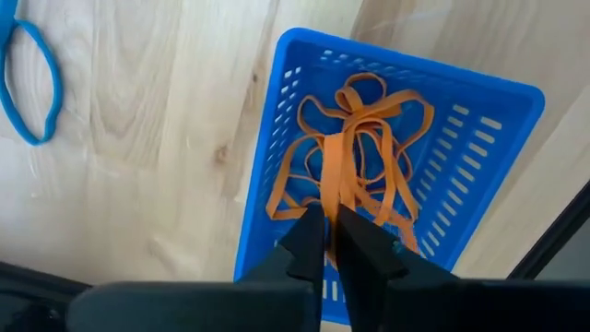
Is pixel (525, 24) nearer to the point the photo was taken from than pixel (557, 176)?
Yes.
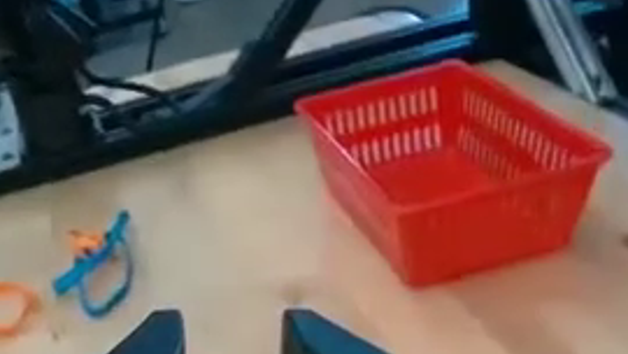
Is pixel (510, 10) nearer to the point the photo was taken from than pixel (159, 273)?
No.
